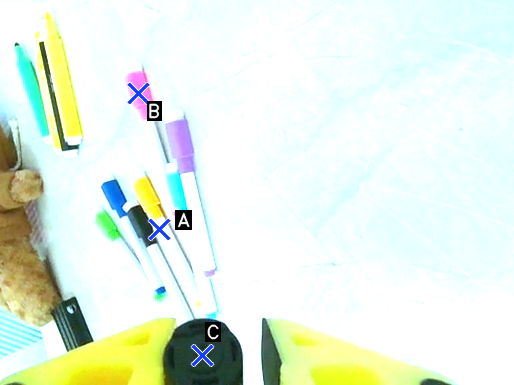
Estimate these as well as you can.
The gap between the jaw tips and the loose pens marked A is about 0.226 m.
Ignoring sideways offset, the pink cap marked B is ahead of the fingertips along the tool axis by 0.219 m.
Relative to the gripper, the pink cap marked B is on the left.
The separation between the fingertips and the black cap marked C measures 0.019 m.
